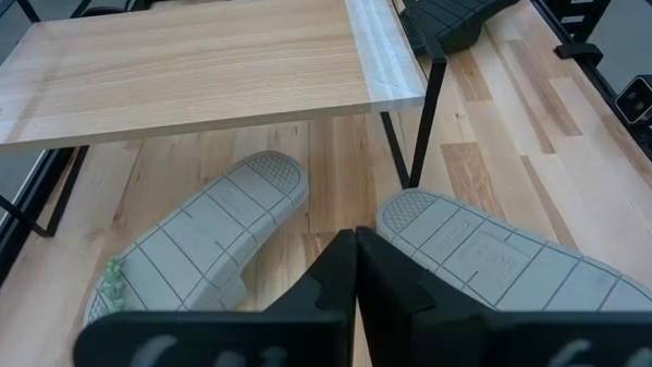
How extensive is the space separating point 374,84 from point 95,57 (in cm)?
27.5

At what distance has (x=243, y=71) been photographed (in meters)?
0.312

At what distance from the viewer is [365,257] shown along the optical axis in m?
0.085

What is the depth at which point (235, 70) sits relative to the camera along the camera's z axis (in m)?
0.314

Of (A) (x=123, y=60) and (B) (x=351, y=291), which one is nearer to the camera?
(B) (x=351, y=291)

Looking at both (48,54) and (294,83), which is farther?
(48,54)

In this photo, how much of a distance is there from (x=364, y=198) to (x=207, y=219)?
0.168m

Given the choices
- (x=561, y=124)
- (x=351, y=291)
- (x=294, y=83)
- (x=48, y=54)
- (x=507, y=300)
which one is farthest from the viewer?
(x=561, y=124)

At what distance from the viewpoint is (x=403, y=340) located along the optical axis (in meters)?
0.062

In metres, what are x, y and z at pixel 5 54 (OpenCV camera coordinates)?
(-0.335, -0.134, 0.364)

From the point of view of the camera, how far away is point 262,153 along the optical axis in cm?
35.4

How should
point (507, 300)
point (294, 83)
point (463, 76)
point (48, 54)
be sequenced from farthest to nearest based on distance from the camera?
1. point (463, 76)
2. point (48, 54)
3. point (294, 83)
4. point (507, 300)

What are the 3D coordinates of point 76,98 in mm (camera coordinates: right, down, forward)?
(-216, -74, 302)

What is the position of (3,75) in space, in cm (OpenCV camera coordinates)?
(-30.5, -10.2, 32.9)

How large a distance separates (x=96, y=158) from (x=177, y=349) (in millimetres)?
519

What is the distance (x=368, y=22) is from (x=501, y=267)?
0.255 m

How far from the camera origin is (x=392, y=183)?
40.3 cm

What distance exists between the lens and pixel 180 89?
0.992 feet

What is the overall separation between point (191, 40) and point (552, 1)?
27.10 inches

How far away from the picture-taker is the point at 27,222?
1.223 ft

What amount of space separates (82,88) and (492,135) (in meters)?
0.446

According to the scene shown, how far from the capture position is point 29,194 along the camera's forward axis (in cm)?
41.3

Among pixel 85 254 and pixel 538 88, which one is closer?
pixel 85 254
